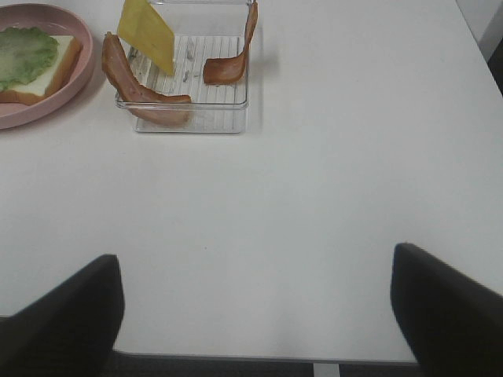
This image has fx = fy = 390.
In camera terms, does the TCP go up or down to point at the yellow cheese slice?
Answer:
That's a move up.
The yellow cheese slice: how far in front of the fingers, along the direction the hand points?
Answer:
Roughly 0.384 meters ahead of the tips.
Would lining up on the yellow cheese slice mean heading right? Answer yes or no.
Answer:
No.
